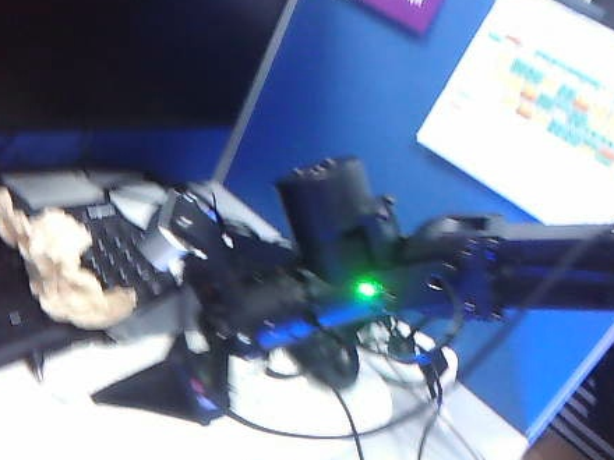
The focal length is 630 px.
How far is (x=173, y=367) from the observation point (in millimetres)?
435

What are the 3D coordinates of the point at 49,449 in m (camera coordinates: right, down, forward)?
(-0.179, 0.153, 0.454)

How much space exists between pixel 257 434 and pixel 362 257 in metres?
0.211

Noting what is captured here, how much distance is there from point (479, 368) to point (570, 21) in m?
0.433

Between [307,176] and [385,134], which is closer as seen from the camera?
[307,176]

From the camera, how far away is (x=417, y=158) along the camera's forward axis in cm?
81.5

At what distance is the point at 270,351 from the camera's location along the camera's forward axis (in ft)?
1.480

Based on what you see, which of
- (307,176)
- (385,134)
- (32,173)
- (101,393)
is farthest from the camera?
(385,134)

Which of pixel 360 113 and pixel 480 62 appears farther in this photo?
pixel 360 113

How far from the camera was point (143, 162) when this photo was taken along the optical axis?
2.889 feet

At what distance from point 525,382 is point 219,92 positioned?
0.505 m

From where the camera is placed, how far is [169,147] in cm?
90.4

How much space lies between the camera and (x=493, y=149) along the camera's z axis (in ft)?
2.468

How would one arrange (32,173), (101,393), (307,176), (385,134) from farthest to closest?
(385,134)
(32,173)
(101,393)
(307,176)

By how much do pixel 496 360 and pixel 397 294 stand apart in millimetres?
442

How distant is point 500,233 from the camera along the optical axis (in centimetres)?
40.6

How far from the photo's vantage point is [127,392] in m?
0.460

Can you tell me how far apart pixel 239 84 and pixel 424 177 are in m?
0.277

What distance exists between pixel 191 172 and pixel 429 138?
0.378 meters

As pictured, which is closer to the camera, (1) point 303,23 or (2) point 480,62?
(2) point 480,62

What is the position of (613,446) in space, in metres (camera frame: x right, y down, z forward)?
(0.952, 0.674, 1.959)

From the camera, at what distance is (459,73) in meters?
0.762

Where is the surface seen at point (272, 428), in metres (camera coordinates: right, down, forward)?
(-0.029, 0.171, 0.552)
